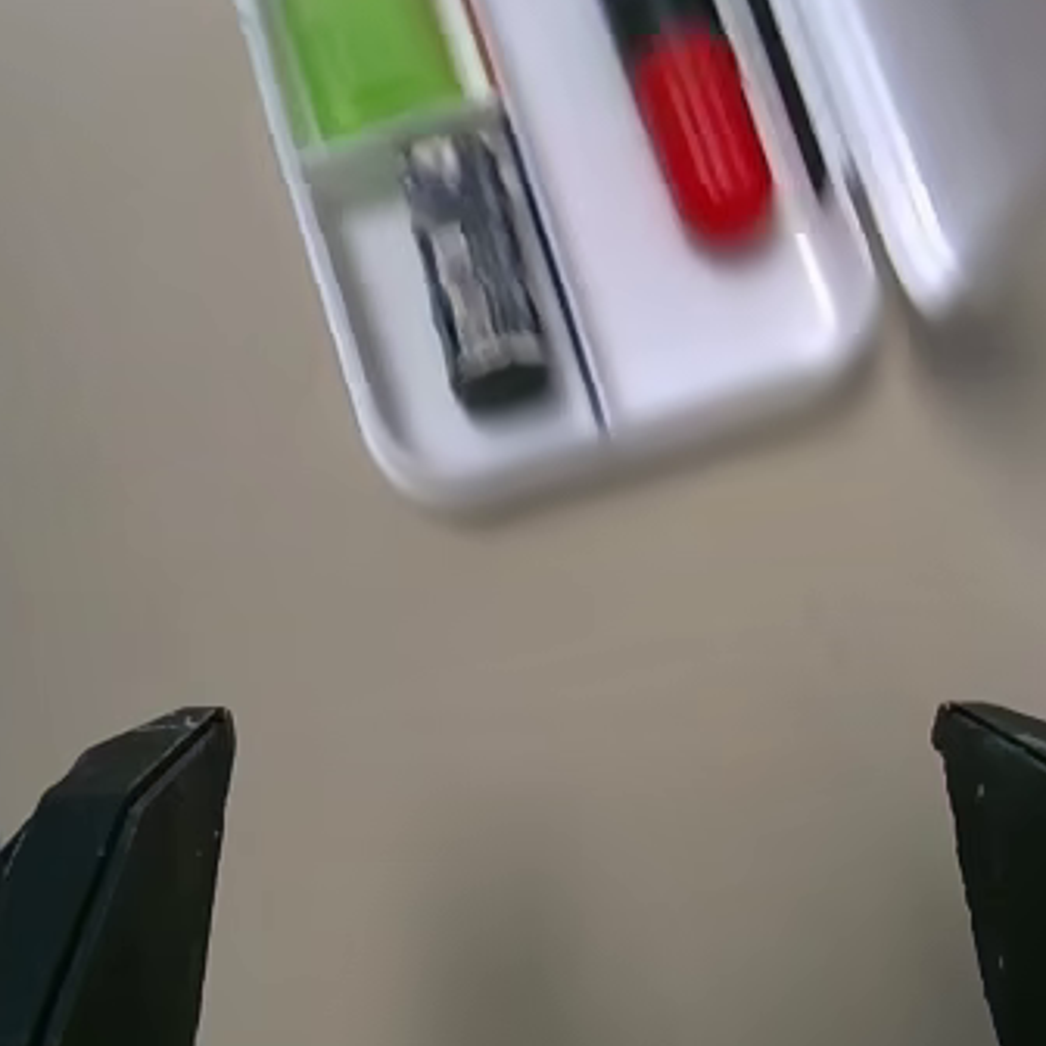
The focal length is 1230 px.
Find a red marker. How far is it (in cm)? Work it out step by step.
Location: (667, 26)
Opposite edges: (635, 99), (735, 64)
Size in pixels = sqrt((735 - 635)**2 + (99 - 64)**2) = 106 px
Physical size ~ 1.7 cm
Depth = focal length * physical size / size in pixels = 1230 * 1.7 / 106 = 19.7 cm
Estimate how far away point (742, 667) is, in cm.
19.7
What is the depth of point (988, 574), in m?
0.20
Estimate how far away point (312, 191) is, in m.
0.21
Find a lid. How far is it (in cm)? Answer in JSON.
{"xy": [969, 60], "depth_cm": 15.5}
